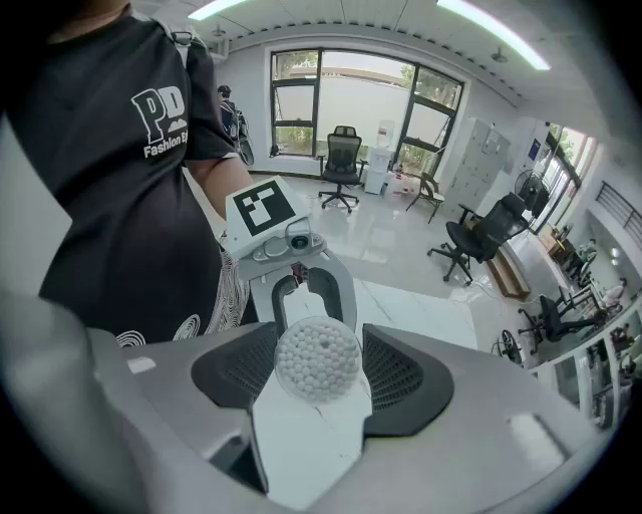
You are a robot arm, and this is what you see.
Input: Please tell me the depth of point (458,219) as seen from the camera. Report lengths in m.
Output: 2.42 meters
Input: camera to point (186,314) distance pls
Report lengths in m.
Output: 0.17 meters
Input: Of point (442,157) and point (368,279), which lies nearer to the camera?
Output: point (368,279)
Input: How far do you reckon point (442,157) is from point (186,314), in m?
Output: 3.94 meters
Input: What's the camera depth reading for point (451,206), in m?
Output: 2.36 meters
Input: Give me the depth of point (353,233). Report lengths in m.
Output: 1.91 meters
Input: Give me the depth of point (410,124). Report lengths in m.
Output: 2.13 meters
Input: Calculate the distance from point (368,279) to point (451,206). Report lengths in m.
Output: 2.55 meters
